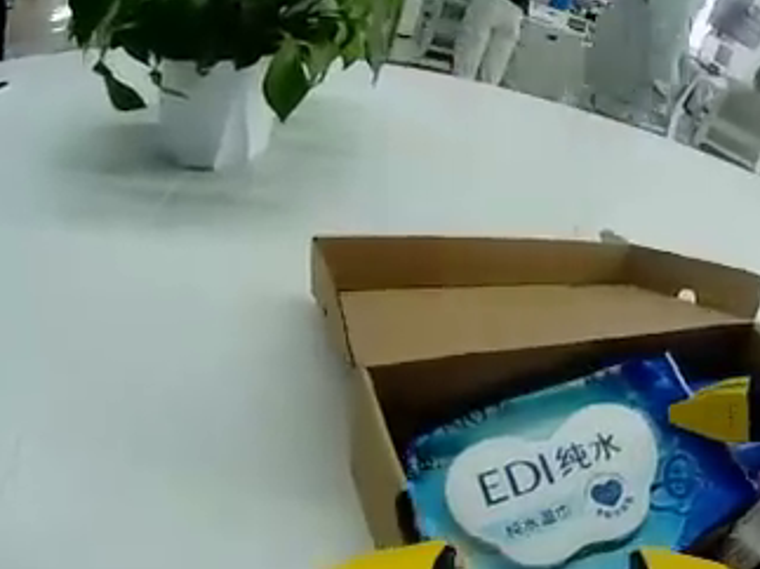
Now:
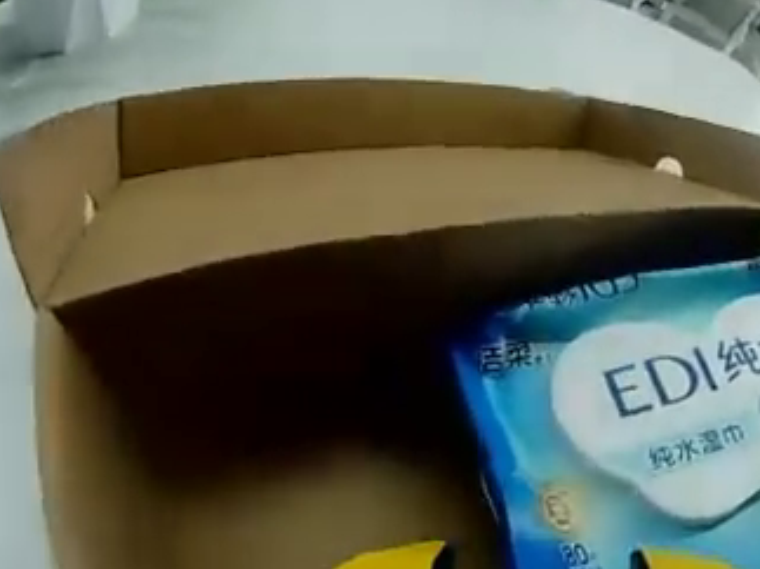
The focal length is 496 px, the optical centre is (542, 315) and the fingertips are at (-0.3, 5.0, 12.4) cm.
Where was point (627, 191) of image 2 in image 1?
[649, 317]
